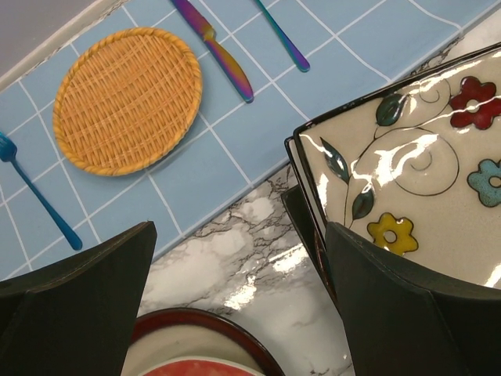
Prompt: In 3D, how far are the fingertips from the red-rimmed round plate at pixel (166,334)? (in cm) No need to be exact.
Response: 18 cm

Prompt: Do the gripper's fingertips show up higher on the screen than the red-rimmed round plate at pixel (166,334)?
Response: Yep

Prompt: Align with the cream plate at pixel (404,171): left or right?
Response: Right

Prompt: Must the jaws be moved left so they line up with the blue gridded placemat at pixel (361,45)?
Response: Nope

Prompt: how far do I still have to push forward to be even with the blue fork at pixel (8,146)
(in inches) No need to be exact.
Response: 8 in

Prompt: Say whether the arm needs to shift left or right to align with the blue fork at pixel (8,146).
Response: Left

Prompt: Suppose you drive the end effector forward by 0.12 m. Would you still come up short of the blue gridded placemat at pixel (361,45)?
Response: Yep

